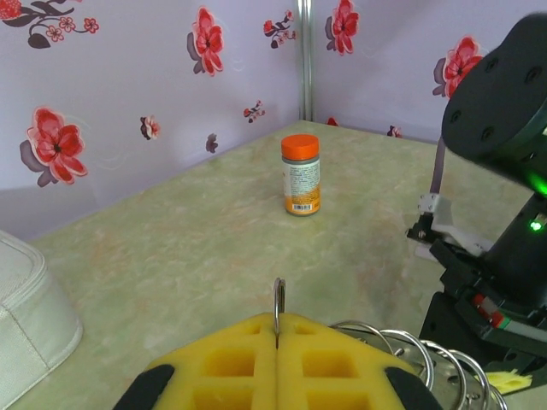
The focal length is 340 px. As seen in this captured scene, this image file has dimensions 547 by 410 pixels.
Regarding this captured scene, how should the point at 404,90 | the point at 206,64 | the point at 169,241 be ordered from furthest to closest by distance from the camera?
the point at 404,90
the point at 206,64
the point at 169,241

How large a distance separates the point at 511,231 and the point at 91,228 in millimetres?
527

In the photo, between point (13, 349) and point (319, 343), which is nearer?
point (319, 343)

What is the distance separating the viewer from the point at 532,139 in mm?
136

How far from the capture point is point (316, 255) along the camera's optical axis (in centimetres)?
41.8

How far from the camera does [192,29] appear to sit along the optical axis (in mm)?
621

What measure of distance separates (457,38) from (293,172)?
45.1cm

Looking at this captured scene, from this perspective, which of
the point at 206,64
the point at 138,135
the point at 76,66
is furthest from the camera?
the point at 206,64

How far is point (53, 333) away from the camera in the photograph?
30.0cm

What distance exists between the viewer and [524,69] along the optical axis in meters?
0.142

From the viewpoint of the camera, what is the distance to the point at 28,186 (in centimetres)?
50.0

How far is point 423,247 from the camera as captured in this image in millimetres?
277

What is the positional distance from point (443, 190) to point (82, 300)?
0.526 m

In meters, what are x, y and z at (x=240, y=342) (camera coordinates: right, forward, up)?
(-0.007, 0.073, -0.030)

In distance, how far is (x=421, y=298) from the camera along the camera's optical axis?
0.346 meters

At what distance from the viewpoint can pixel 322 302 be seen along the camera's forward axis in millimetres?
352

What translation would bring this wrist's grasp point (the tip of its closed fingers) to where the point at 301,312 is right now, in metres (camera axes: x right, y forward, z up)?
(0.027, 0.248, -0.080)

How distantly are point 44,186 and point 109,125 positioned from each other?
0.139 meters

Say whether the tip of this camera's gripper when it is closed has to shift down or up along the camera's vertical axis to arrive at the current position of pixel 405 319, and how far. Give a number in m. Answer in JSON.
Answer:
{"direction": "down", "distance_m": 0.082}

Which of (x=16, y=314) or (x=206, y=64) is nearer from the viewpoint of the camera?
(x=16, y=314)

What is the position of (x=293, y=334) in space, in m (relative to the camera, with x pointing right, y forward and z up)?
(0.005, 0.078, -0.030)

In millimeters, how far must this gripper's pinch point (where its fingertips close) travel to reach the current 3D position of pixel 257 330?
15

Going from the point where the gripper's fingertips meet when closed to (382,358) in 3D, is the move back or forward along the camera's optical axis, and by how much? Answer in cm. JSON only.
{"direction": "back", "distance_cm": 2.8}

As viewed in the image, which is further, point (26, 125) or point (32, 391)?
point (26, 125)

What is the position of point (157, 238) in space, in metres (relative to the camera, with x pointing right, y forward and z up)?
(-0.165, 0.476, -0.048)

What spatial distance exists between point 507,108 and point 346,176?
17.73 inches
